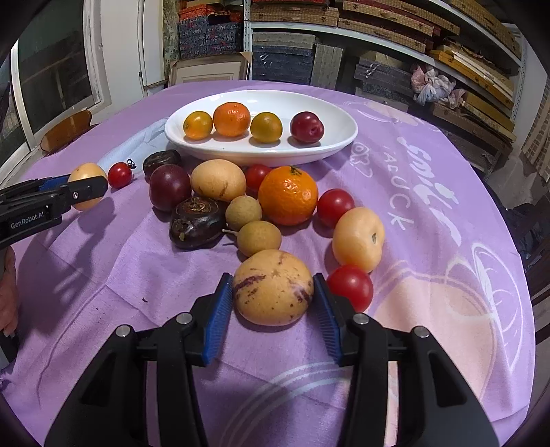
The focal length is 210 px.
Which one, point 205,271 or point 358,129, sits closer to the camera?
point 205,271

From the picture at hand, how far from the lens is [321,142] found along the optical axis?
251mm

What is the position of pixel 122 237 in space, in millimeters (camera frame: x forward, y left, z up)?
(152, 130, -10)

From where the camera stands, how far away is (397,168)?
0.784 ft

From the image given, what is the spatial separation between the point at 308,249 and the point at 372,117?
1.282 feet

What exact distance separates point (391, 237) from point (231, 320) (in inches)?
5.66

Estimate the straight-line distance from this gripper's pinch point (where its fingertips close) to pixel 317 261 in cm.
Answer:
3.8

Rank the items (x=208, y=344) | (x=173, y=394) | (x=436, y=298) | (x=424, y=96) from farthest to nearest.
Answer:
(x=424, y=96) > (x=436, y=298) > (x=208, y=344) > (x=173, y=394)

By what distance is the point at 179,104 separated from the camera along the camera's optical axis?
408 millimetres

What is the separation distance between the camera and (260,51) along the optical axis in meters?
1.022

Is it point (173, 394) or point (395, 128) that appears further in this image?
point (395, 128)

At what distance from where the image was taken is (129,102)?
103.1cm

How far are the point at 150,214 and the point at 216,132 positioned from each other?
15.6 cm

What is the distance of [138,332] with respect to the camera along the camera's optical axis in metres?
0.068

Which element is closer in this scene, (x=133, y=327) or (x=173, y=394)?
(x=173, y=394)

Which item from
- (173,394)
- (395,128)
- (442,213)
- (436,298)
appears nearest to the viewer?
(173,394)

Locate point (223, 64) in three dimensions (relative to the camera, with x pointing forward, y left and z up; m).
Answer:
(1.059, 0.316, 1.059)

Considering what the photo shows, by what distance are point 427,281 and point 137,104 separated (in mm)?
765

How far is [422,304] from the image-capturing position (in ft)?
0.395

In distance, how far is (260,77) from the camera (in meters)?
1.163

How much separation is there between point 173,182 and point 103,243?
0.293ft

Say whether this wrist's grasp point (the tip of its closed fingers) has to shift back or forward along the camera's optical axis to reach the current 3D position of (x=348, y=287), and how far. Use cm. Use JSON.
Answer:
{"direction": "back", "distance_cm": 2.4}

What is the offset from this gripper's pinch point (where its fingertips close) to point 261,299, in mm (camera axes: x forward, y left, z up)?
(-30, 6, 1)

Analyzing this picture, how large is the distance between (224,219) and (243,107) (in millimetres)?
163

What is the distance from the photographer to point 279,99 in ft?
1.092

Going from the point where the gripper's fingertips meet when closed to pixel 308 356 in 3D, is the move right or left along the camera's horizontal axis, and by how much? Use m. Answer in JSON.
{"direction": "right", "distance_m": 0.020}

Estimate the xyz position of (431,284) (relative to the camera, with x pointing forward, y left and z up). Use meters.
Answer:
(0.132, -0.131, -0.047)
